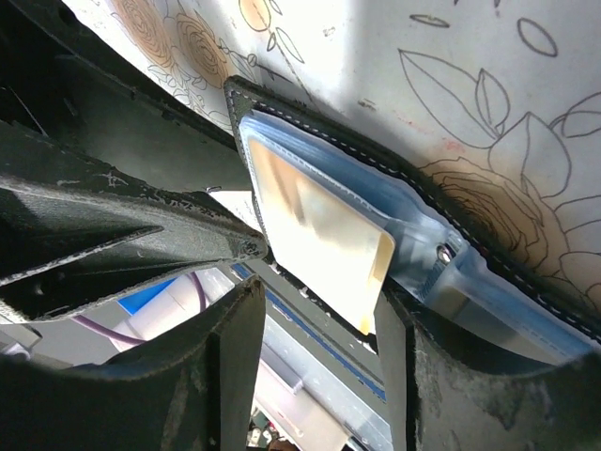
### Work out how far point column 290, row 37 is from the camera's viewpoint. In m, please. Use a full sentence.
Along the camera's viewing axis, point column 290, row 37 is 0.10 meters out.

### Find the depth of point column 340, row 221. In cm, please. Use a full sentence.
From where the picture was taken, point column 340, row 221 is about 12 centimeters away.

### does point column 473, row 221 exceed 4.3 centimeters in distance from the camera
yep

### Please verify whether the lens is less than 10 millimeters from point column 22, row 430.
nope

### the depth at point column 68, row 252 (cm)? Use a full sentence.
The depth of point column 68, row 252 is 13 centimeters.

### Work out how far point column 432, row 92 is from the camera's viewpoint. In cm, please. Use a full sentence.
Point column 432, row 92 sits 8 centimeters from the camera.

